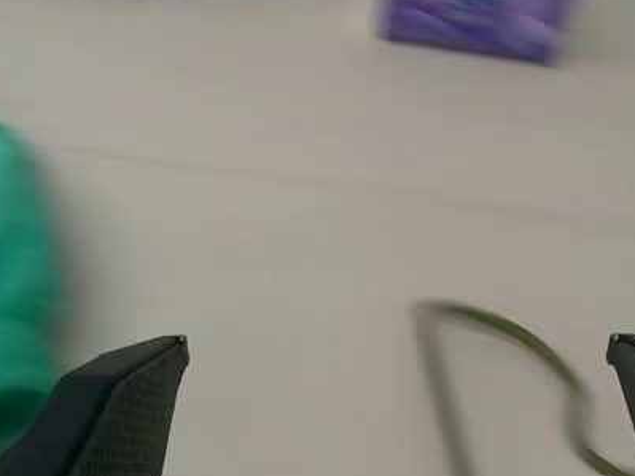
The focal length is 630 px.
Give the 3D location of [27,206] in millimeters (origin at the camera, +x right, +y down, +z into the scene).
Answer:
(-117, -13, 259)

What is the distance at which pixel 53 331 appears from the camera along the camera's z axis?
0.748 feet

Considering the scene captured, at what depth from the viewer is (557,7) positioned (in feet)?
1.303

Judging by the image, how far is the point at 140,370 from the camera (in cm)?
8.1

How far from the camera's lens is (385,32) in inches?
17.97

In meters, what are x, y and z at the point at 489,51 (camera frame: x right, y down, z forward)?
(0.113, -0.122, 0.423)

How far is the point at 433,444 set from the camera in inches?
7.80

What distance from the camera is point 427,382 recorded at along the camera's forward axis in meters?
0.221

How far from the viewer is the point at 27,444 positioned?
0.065 meters

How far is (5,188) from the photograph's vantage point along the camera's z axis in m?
0.267

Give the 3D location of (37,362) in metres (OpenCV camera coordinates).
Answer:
(-0.086, 0.038, 0.191)

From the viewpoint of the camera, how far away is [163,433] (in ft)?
0.293
